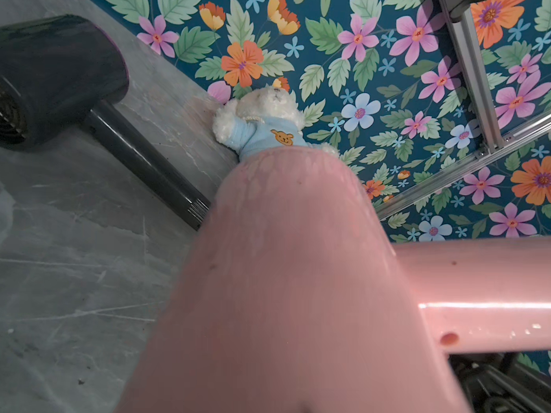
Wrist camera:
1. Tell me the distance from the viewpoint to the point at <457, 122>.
60.2 cm.
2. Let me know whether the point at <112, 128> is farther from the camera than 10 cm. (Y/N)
Y.
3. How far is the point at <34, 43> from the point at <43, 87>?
3.7 cm.
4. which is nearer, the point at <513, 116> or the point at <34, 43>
The point at <34, 43>.
